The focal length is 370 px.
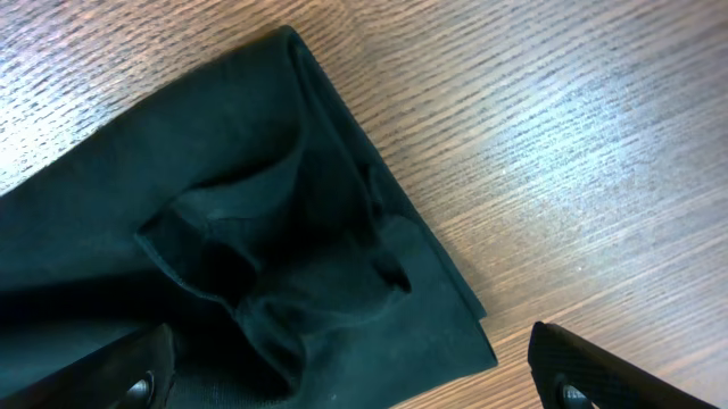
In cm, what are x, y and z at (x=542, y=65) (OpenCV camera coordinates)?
(6.5, -4.9, 13.1)

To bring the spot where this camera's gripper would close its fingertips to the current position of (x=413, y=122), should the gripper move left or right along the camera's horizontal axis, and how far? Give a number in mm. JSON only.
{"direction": "right", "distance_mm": 19}

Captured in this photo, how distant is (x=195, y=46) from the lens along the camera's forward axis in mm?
108

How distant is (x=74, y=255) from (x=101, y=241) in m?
0.01

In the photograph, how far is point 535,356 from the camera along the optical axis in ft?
0.31

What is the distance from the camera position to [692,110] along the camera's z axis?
0.499ft

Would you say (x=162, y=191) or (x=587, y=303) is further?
(x=587, y=303)

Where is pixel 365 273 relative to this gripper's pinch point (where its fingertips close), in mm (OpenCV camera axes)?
(2, -8, 49)

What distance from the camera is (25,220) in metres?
0.12

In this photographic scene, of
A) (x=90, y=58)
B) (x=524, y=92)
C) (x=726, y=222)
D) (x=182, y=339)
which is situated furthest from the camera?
(x=726, y=222)

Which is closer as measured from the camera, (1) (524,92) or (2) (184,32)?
(2) (184,32)

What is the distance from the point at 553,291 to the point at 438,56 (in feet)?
0.46

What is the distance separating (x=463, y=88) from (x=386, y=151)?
35 mm

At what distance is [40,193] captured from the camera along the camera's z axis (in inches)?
4.65

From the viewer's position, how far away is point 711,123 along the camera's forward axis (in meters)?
0.16

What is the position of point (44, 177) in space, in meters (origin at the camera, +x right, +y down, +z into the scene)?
(-0.101, -0.008, 0.117)

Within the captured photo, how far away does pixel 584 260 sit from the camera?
7.27 inches

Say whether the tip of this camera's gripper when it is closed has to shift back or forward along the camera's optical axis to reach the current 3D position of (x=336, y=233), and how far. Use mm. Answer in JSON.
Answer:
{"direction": "forward", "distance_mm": 47}

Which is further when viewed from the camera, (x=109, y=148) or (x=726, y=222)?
(x=726, y=222)

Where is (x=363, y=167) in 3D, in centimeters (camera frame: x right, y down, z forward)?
(0.1, -1.3, 13.4)

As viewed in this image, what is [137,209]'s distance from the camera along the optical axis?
0.409 feet

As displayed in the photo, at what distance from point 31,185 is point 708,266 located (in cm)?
31.7

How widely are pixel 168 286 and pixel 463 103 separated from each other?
132 mm

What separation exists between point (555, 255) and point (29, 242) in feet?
0.71

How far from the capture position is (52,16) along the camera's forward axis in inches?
3.90

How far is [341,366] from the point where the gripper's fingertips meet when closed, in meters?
0.10

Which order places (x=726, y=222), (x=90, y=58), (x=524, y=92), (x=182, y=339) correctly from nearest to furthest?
(x=90, y=58)
(x=524, y=92)
(x=182, y=339)
(x=726, y=222)
